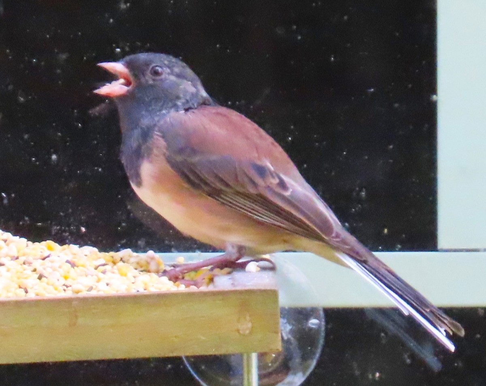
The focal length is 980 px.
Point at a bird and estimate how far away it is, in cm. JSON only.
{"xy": [233, 181], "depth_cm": 31.3}
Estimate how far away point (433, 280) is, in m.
0.37
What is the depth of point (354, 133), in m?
0.39
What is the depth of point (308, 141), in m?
0.39
